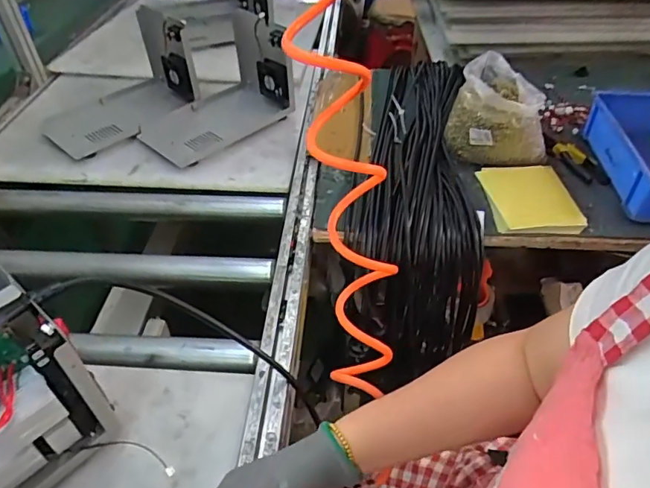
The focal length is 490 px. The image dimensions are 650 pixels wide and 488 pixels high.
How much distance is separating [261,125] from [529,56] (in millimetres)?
680

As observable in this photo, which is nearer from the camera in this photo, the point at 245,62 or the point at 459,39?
the point at 245,62

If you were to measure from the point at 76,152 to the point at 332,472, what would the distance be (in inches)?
31.36

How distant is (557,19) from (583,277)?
24.58 inches

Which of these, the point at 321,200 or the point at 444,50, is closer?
the point at 321,200

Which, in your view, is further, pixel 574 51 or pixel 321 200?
pixel 574 51

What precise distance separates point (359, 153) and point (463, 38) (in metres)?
0.447

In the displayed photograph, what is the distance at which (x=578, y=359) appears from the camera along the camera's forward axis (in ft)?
0.951

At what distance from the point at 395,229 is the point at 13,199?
0.661m

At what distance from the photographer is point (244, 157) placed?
92.1cm

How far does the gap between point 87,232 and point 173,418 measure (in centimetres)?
47.3

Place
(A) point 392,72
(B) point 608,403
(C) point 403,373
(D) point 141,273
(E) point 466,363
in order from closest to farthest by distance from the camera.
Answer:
(B) point 608,403 < (E) point 466,363 < (D) point 141,273 < (C) point 403,373 < (A) point 392,72

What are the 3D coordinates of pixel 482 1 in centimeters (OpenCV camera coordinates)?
(36.6, -56.1, 114.1)

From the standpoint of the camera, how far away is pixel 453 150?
0.920 m

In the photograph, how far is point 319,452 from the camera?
386 millimetres

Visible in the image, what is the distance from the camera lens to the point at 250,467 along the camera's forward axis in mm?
414

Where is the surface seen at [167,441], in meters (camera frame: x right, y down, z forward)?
(-0.169, 0.213, 0.534)

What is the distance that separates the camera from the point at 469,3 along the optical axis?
115.3cm

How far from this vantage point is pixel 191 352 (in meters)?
0.636

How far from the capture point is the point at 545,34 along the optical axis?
1.160 m

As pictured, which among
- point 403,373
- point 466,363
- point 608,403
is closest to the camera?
point 608,403

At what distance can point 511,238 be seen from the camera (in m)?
0.774

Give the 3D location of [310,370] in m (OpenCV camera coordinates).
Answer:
(-0.033, 0.299, 1.163)
